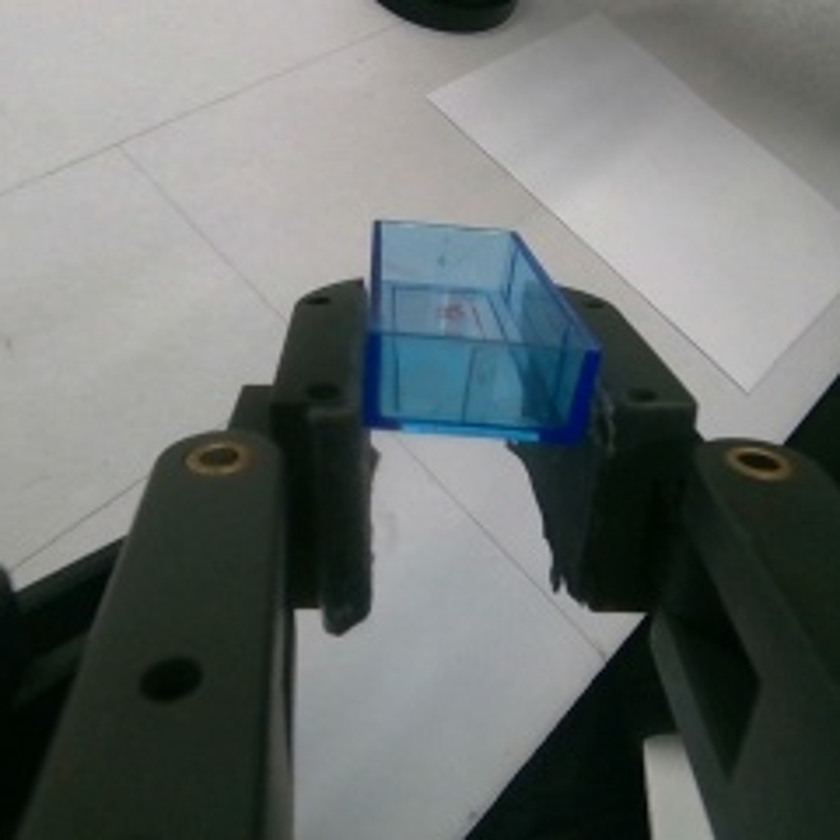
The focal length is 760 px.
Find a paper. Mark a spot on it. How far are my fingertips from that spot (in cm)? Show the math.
Where the fingertips would meet: at (429, 387), depth: about 10.8 cm
Paper: at (722, 236), depth: about 27.1 cm
Ahead = object depth - fingertip depth = 27.1 - 10.8 = 16.3 cm
Right of the fingertips: about 11.2 cm
Down from the fingertips: about -6.1 cm
Total distance = sqrt(ahead^2 + right^2 + down^2) = sqrt(16.3^2 + 11.2^2 + (-6.1)^2) = 20.7 cm
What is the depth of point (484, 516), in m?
0.20
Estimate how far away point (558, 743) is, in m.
0.18
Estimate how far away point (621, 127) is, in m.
0.29
